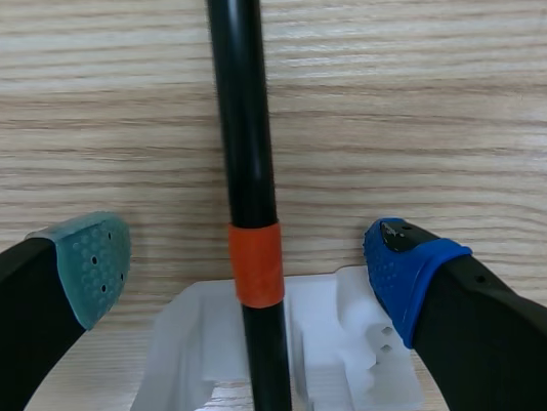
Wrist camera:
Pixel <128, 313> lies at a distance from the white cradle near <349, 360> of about 0.08 m.
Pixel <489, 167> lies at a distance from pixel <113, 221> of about 0.11 m.
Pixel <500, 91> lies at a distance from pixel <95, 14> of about 0.11 m.
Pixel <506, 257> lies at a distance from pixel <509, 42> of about 0.07 m.
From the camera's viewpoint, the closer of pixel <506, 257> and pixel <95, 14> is pixel <95, 14>.
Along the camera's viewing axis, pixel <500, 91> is 0.11 m out.
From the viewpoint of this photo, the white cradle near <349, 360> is 0.11 m away.
